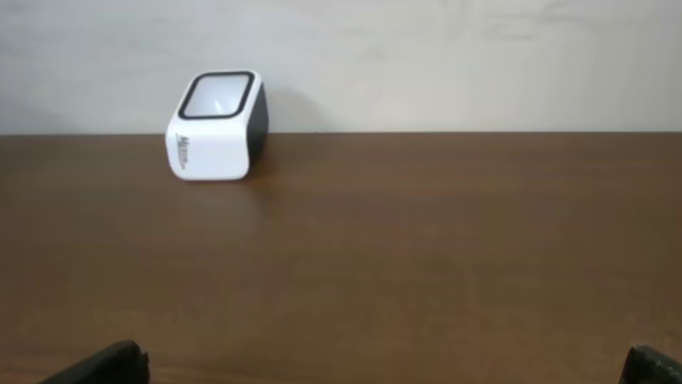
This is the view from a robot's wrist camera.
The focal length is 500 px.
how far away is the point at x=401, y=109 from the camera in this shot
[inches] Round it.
24 inches

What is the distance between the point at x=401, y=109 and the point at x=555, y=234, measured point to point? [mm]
274 millimeters

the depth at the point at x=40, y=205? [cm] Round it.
55 centimeters

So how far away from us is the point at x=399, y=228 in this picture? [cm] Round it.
44 centimeters

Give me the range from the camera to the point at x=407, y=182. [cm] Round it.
51 centimeters

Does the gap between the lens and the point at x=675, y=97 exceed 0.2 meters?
yes

